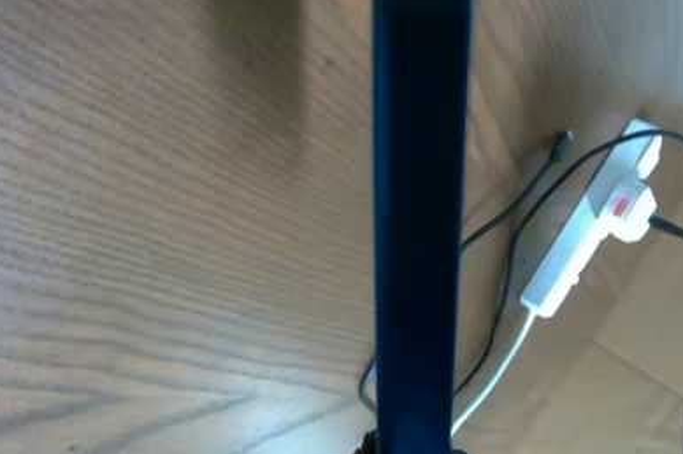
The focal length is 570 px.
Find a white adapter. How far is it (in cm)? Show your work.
Pixel: (615, 207)
Endpoints: (549, 316), (660, 139)
Size in the image = sqrt((660 - 549)^2 + (316 - 139)^2) = 209 px
True size ≈ 20.3 cm
Distance = focal length * true size / size in the image = 570 * 20.3 / 209 = 55.4 cm
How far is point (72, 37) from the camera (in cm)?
15.4
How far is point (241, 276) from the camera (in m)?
0.255
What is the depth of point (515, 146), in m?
0.390
